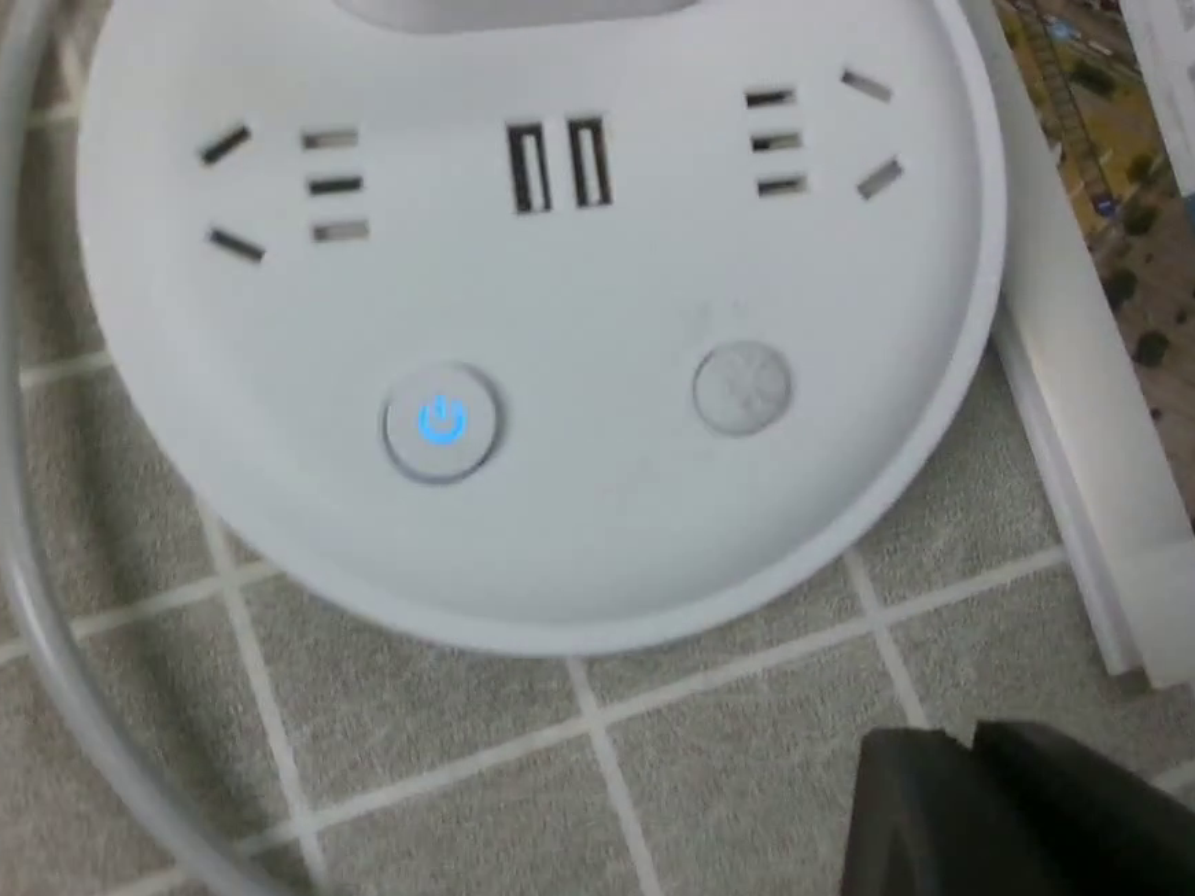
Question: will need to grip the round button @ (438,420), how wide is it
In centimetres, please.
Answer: 1.5

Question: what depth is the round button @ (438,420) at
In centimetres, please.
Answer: 16.5

